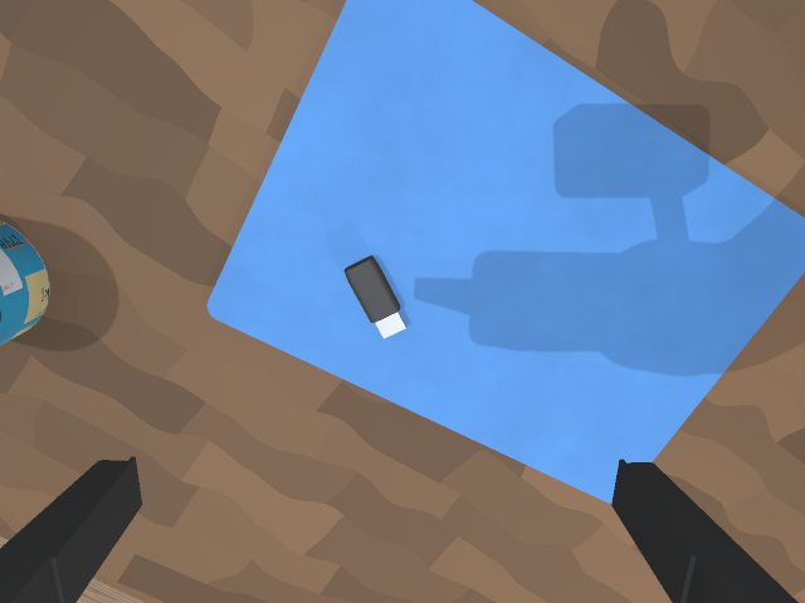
- Along the approach axis only, how far from the fingertips to the plug at [375, 295] (centimetres)?
= 18.2
- How much higher or lower than the tool line is the spot at [760, 131], as seen by the wrist camera (centimetres)? Count down as positive.
= -7.7
- How do I reposition the tool tip sideways and up or down so it's aimed at the spot at [340, 23] (centimetres)? Count right and down as positive.
= -2.1, -12.8
- What's the along-axis gap between the gripper tips and the spot at [340, 23] (centimetres)?
= 19.0
- Is the spot at [760, 131] on the gripper's right or left side?
= right
- From the camera, how far is the spot at [582, 308] (centimetres)?
= 30.8
- How far must I translate sideways so my jaws align with the plug at [375, 295] (centimetres)? Count right as positive.
= -0.5
